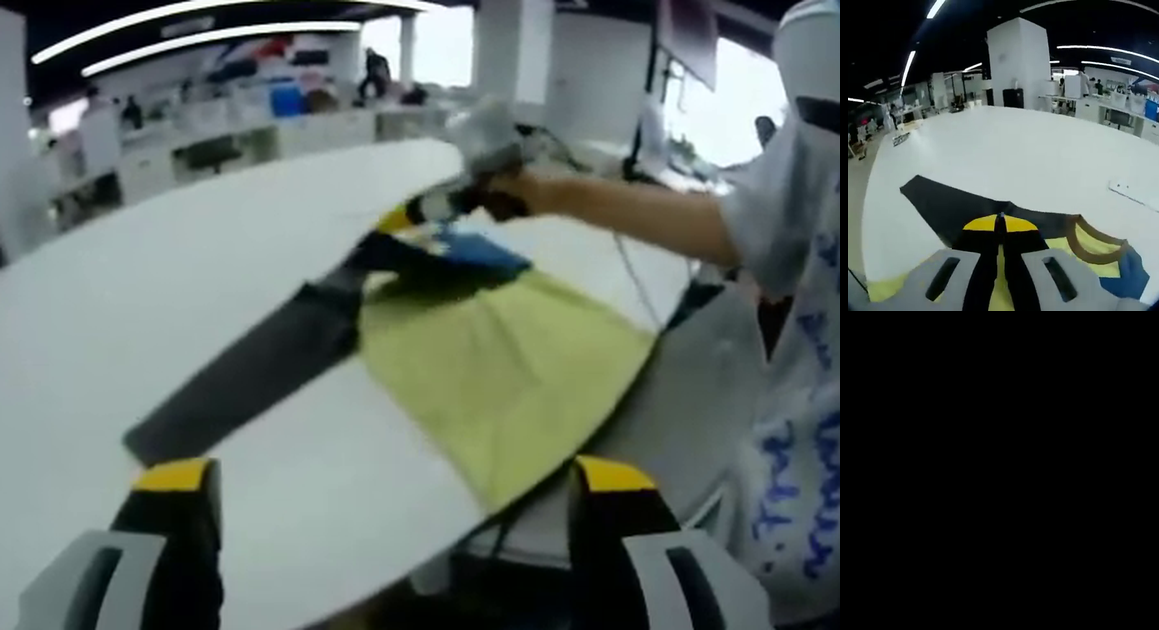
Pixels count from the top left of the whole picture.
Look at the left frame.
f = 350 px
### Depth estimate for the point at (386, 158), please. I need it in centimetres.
109.8

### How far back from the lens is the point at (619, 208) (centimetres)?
30.9

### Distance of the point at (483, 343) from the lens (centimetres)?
42.2

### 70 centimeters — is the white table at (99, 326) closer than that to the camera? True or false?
True.

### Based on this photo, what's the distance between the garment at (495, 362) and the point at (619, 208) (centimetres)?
22.2

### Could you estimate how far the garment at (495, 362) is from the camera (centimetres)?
39.9

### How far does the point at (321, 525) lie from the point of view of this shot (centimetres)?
23.9

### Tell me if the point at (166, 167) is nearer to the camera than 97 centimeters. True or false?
False.

